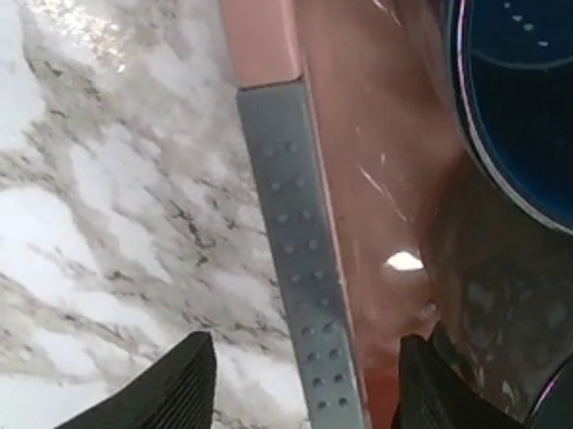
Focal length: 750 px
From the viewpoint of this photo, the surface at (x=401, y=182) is 22.2 cm away.
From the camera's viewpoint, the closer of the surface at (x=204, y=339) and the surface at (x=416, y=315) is the surface at (x=204, y=339).
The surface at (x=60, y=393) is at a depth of 25.1 cm.
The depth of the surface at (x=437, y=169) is 22.1 cm.
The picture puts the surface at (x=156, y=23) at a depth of 19.7 cm.
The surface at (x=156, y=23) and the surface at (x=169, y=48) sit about 0.7 cm from each other.
